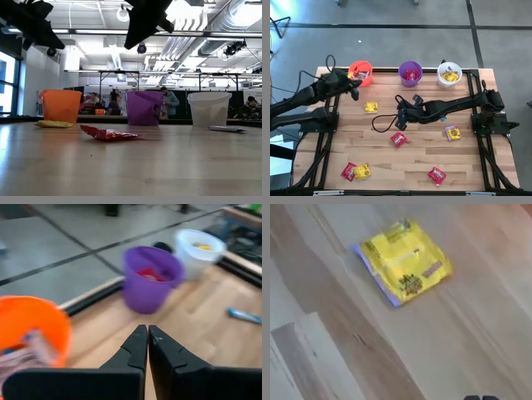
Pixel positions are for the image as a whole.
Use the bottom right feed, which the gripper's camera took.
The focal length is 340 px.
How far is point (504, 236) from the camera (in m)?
0.384
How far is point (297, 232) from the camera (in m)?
0.350
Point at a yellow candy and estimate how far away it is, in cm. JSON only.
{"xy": [402, 260], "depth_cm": 34.1}
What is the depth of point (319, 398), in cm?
28.6
